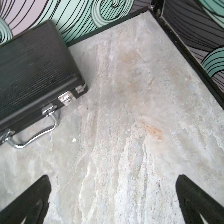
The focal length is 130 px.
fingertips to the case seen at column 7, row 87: 305 mm.
